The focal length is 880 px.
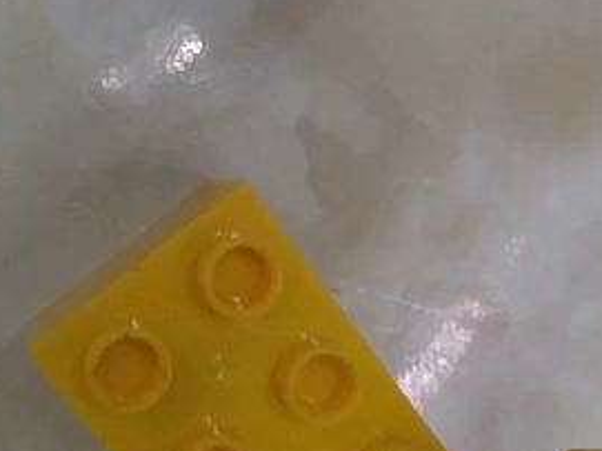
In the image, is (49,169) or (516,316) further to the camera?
(516,316)

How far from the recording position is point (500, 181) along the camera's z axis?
0.440 feet

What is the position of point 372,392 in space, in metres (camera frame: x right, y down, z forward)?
(0.009, 0.020, 0.109)

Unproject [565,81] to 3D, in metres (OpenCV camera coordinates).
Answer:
(0.041, -0.022, 0.136)

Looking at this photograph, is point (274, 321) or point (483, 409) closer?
point (274, 321)

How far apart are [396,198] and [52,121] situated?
5.0 centimetres

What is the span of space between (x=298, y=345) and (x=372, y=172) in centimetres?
3.4

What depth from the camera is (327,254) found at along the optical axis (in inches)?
4.97

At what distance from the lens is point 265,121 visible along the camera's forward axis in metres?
0.123

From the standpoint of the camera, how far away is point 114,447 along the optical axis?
0.099 metres

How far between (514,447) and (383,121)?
5.4cm

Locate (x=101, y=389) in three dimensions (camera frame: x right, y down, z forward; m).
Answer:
(-0.022, 0.018, 0.095)

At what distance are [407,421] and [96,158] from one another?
0.052m

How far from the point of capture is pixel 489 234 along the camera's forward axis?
0.440ft

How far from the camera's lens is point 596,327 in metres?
0.141

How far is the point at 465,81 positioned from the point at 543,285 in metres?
0.034

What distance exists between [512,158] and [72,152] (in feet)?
0.215

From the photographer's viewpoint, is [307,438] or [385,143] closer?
[307,438]

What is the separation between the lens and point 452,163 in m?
0.131

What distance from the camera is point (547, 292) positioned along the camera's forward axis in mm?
138

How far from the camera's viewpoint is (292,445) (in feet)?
0.344
